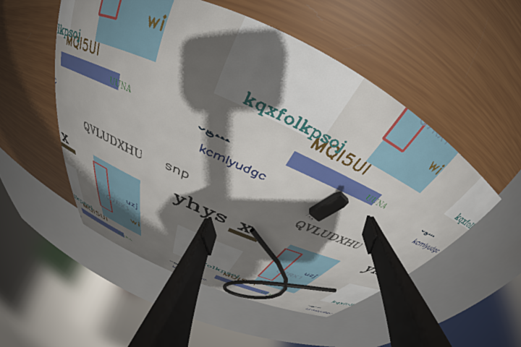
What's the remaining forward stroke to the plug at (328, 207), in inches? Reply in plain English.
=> Along where the gripper points, the separation between its tips and the plug at (328, 207) is 1.9 in.
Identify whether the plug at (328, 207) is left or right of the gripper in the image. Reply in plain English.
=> To bring the tool in line with the plug at (328, 207), nudge it right.
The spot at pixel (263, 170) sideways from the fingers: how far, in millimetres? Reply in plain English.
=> For the fingers to line up with the spot at pixel (263, 170), the hand should shift 21 mm left.
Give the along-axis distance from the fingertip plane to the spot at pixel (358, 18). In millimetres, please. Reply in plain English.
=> Measured along the approach axis, the fingertips are short of the spot at pixel (358, 18) by 44 mm.
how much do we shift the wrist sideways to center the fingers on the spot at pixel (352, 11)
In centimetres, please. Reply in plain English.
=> The lateral shift required before the jaws line up with the spot at pixel (352, 11) is 3.8 cm right.
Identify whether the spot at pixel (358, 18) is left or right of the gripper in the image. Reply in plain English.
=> With respect to the fingers, the spot at pixel (358, 18) is located on the right.
